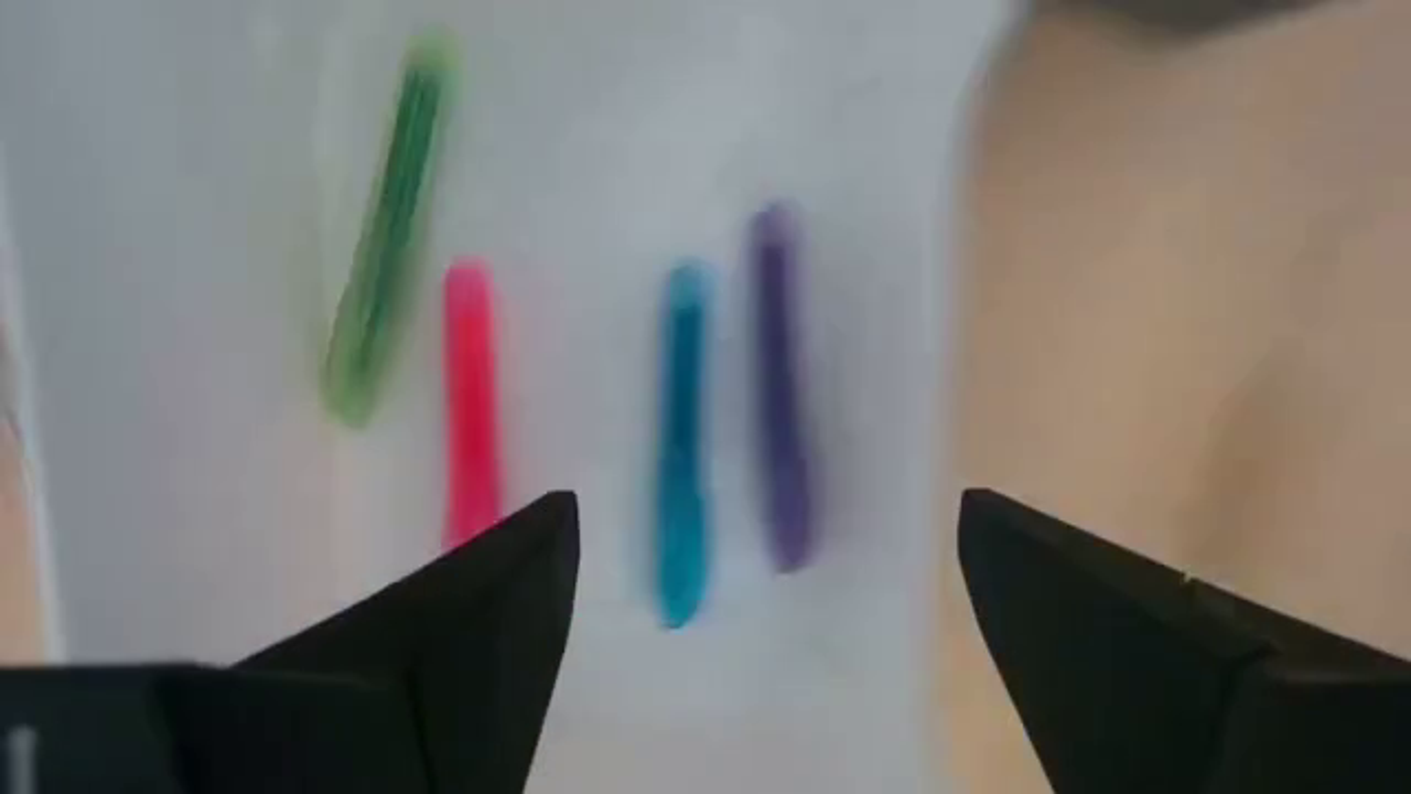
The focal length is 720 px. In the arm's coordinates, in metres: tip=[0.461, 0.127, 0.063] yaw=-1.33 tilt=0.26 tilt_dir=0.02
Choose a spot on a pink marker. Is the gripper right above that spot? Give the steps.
Pink marker: at (472, 422)
Spot straight below the gripper: (738, 455)
Offset right in the image ~ -0.064 m
Offset up in the image ~ 0.009 m
Image right, in the arm's axes = (cos(yaw), sin(yaw)) = (cos(-1.33), sin(-1.33)) = (0.238, -0.971)
Image up, in the arm's axes = (-sin(yaw), cos(yaw)) = (0.971, 0.238)
Move = offset right * image right + offset up * image up = -0.064 * (0.238, -0.971) + 0.009 * (0.971, 0.238) = (-0.006, 0.064) m
Target = tip + move = (0.461, 0.127) + (-0.006, 0.064) = (0.455, 0.191) m
Distance to move = sqrt((-0.006)**2 + 0.064**2) = 0.064 m
Lined up (within 0.02 m)? 0.064 >= 0.02, so no
